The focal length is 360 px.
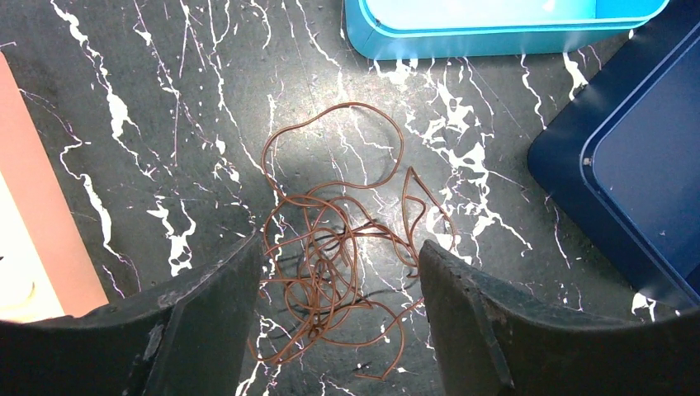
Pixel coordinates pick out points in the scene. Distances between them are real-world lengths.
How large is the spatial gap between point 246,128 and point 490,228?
7.69 inches

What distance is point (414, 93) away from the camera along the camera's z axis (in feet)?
0.830

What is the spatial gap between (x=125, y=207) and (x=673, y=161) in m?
0.417

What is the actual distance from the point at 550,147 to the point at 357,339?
0.650ft

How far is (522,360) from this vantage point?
63 millimetres

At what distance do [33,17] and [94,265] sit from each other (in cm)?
16.1

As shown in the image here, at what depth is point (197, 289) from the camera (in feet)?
0.291

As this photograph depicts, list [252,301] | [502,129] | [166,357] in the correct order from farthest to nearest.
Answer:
[502,129]
[252,301]
[166,357]

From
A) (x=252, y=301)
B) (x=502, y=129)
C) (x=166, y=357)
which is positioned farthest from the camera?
(x=502, y=129)

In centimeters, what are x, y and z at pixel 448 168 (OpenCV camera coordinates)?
(7.7, -2.4, 26.3)

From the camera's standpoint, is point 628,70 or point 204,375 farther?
point 628,70

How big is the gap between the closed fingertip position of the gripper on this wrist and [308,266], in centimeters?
11.8

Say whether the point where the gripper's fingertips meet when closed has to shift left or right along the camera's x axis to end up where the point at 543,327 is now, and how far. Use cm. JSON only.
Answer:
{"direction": "right", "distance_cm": 3.4}

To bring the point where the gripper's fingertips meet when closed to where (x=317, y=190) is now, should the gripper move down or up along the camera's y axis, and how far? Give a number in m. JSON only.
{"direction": "up", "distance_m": 0.026}

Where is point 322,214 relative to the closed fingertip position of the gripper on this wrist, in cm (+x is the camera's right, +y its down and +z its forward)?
(-1.3, -0.9, 10.7)

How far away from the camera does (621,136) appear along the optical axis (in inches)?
10.79

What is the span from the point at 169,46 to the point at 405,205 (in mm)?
193

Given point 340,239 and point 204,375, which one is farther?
point 340,239

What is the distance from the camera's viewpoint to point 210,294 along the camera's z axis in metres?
0.093

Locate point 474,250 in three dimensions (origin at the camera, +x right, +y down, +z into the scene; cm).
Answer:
(10.1, 3.8, 27.5)

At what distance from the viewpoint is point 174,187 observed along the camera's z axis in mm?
243

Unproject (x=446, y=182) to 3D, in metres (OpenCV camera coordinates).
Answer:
(0.076, -0.014, 0.265)

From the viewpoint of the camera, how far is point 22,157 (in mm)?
210

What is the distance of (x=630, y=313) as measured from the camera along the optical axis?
30.0 centimetres

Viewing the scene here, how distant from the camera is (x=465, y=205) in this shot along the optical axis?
0.269m

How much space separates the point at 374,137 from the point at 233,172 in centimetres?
10.2

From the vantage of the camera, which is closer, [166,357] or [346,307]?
[166,357]
